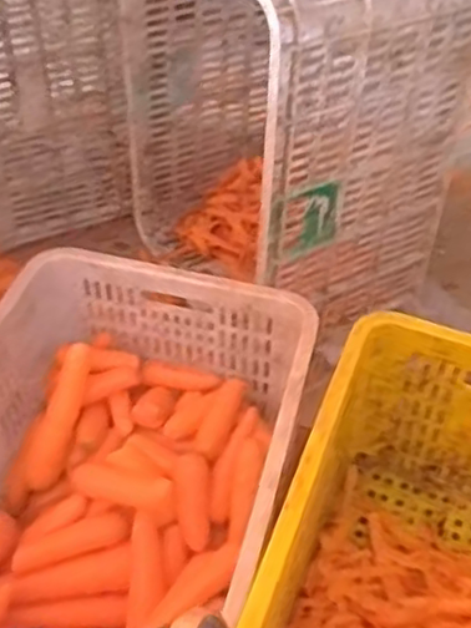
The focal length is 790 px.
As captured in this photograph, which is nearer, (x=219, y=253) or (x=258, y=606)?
(x=258, y=606)

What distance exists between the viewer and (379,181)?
40.83 inches

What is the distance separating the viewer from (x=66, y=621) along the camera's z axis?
35.09 inches

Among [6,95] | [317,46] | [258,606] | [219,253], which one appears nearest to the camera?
[258,606]

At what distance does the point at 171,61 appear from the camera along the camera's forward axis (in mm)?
1236

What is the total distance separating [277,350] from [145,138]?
0.499 metres

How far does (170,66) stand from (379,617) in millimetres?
854

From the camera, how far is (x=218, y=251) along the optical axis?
1.362 m

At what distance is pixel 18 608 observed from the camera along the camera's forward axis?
875 mm

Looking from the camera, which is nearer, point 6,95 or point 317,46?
point 317,46

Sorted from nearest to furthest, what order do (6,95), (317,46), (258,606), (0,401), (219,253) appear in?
(258,606) → (317,46) → (0,401) → (6,95) → (219,253)

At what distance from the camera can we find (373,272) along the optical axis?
3.829 ft

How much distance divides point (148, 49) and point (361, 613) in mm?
835

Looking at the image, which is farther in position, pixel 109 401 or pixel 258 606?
pixel 109 401

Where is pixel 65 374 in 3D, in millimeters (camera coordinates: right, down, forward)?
(-205, 72, 963)

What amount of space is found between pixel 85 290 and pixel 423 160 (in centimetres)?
48.6

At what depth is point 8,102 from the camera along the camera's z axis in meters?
1.198

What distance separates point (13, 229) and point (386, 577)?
830mm

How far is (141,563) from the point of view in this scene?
2.936 ft

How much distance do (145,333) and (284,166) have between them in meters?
0.288

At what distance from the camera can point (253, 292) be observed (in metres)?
0.931

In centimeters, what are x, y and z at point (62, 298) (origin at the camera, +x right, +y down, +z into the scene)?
(-21.8, -2.1, 100.3)

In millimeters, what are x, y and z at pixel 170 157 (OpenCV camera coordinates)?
(-112, -270, 1347)
